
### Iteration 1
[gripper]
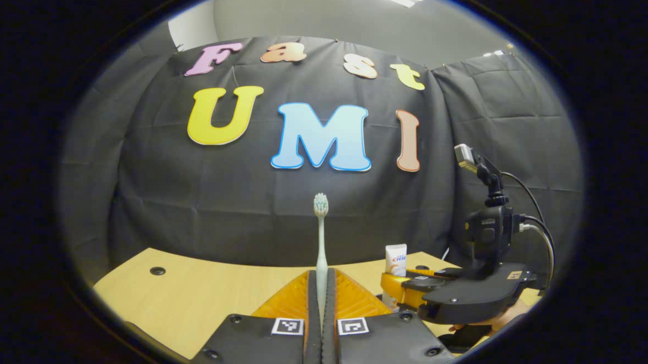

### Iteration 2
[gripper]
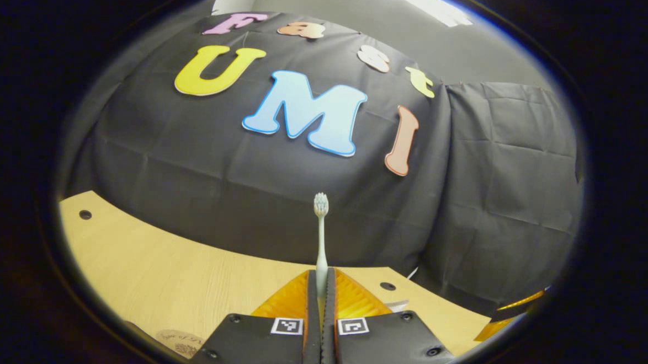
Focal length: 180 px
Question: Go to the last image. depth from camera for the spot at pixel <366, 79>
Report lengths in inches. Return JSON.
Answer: {"estimate_in": 28.1}

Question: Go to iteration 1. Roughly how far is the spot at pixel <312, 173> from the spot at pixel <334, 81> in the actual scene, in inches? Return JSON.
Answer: {"estimate_in": 23.3}

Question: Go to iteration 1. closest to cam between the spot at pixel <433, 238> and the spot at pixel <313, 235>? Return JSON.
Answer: {"estimate": "spot at pixel <313, 235>"}

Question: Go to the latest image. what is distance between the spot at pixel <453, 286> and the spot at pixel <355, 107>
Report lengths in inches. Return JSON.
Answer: {"estimate_in": 42.3}

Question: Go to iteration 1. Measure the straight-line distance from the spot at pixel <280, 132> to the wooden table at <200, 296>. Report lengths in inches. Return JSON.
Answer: {"estimate_in": 29.0}

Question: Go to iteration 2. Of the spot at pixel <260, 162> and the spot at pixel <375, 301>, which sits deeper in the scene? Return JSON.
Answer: {"estimate": "spot at pixel <260, 162>"}

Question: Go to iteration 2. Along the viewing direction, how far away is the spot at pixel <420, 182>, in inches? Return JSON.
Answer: {"estimate_in": 32.5}

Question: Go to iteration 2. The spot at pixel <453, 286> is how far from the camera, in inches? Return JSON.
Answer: {"estimate_in": 21.0}

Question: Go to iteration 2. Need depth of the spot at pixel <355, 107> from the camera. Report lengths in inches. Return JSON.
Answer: {"estimate_in": 27.2}

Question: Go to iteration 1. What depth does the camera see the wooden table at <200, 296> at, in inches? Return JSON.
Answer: {"estimate_in": 10.2}

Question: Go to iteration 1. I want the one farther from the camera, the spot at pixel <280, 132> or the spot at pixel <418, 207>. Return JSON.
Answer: {"estimate": "spot at pixel <418, 207>"}

